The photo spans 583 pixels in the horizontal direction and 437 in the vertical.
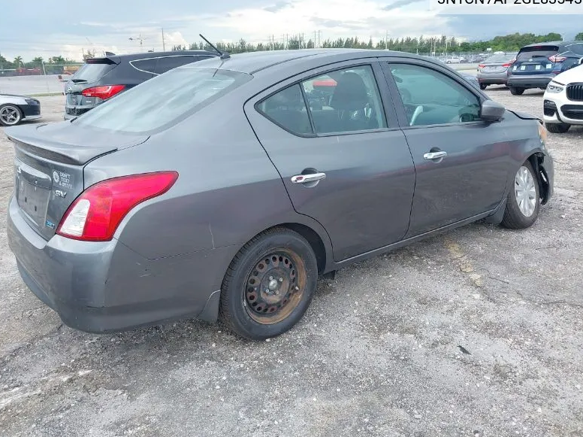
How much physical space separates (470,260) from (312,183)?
1.85 metres

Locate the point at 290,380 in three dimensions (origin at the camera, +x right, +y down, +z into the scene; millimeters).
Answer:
(-6, 850, 2699)

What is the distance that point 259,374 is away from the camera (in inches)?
108

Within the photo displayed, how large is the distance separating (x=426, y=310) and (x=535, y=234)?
6.15 feet

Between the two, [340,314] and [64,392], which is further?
[340,314]

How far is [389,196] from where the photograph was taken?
11.1ft

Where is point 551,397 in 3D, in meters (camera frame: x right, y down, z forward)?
(1.27, 0.88, 2.53)

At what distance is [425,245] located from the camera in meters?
4.44

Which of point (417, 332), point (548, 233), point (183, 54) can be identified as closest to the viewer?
point (417, 332)

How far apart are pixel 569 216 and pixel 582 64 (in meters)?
6.00

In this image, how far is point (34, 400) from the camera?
2576mm

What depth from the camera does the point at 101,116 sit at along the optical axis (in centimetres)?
329

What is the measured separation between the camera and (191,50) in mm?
9733

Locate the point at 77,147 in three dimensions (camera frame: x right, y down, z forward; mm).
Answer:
(-1074, -354, 2562)

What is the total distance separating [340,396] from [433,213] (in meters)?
1.71

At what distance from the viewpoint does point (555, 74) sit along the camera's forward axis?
51.0ft

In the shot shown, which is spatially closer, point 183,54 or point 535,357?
point 535,357

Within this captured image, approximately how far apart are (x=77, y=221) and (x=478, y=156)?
9.58 feet

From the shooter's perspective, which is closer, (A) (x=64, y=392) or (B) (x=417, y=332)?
(A) (x=64, y=392)

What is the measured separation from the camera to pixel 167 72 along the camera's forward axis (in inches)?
146

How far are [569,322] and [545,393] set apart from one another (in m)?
0.82

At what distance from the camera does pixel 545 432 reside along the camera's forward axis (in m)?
2.32

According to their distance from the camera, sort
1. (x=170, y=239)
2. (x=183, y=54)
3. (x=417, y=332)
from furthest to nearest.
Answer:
(x=183, y=54), (x=417, y=332), (x=170, y=239)
